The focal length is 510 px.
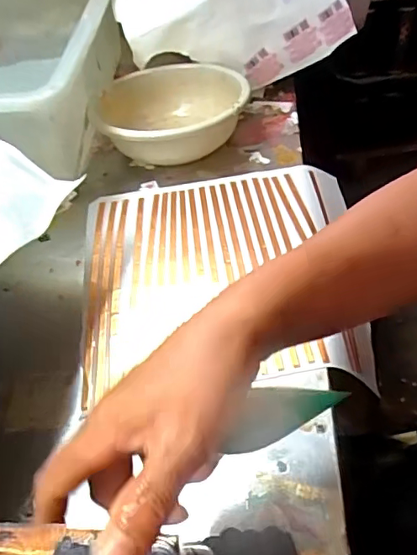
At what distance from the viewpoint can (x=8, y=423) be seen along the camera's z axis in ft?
1.35

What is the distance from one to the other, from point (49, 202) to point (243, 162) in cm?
26.1

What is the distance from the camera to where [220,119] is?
567mm

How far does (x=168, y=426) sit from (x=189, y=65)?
581 mm

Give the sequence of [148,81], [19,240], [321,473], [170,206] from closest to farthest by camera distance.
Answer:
1. [321,473]
2. [19,240]
3. [170,206]
4. [148,81]

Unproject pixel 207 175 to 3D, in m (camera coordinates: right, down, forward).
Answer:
(-0.001, -0.117, 0.590)

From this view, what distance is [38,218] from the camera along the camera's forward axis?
417mm

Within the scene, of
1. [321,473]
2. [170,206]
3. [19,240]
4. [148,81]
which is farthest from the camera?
[148,81]

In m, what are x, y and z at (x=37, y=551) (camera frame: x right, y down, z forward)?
(-0.070, 0.111, 0.212)

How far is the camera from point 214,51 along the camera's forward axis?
2.167 ft

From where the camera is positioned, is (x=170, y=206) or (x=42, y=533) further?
(x=170, y=206)

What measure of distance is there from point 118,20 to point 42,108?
0.883 feet

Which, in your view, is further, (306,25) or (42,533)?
(306,25)

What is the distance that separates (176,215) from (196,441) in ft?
1.42

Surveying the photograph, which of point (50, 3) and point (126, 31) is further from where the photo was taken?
point (50, 3)

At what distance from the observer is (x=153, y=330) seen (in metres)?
0.90

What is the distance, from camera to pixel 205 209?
2.028ft

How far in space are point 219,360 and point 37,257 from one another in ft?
1.10

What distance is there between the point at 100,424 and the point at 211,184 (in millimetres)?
387

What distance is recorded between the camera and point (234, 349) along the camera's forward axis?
0.24 m

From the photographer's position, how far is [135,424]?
0.755ft

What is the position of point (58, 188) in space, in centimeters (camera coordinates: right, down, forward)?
(-13.2, -7.8, 45.3)

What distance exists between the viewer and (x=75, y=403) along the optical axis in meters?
0.41
